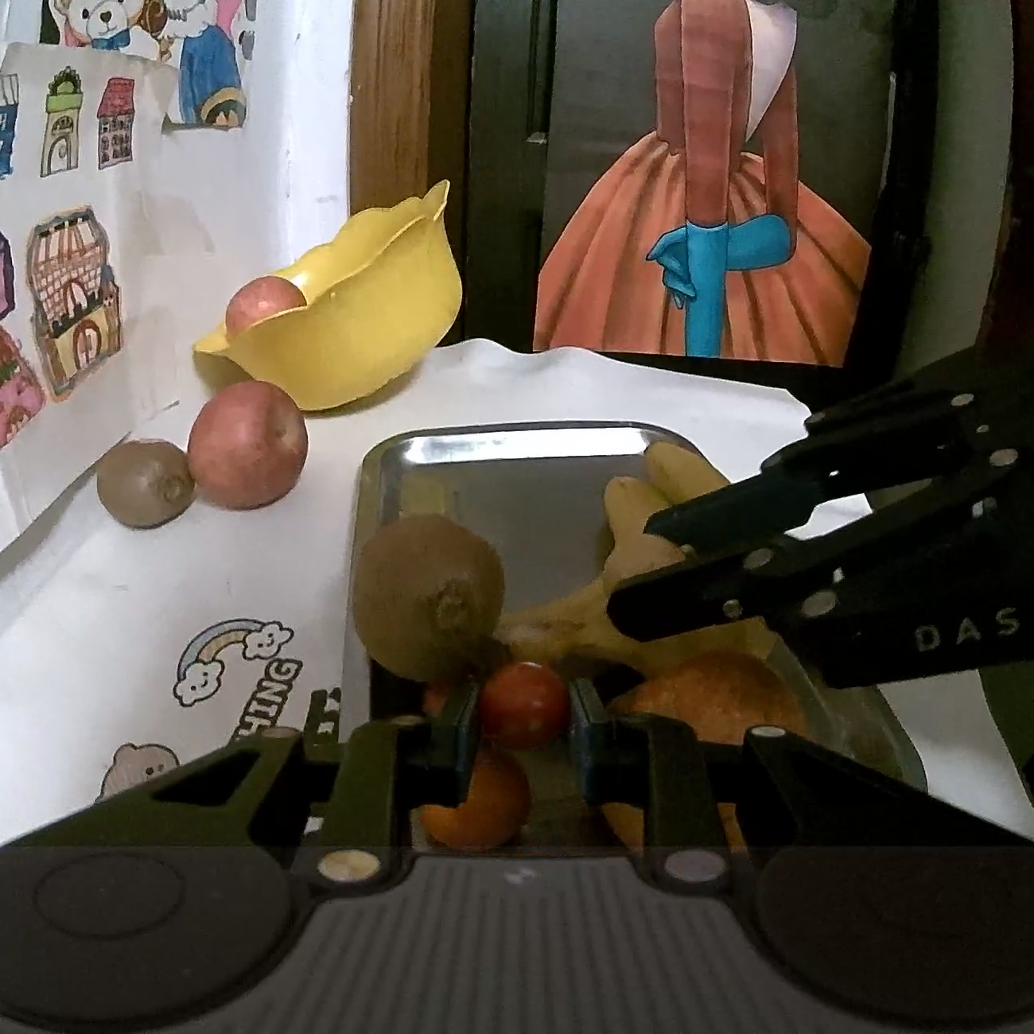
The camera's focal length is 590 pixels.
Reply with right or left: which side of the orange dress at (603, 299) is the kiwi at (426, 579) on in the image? Left.
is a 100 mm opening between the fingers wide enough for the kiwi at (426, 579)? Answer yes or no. Yes.
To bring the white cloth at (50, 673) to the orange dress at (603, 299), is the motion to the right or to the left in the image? Right.
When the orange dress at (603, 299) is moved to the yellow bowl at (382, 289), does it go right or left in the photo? Left.
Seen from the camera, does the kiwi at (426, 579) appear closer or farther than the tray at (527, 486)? Closer.
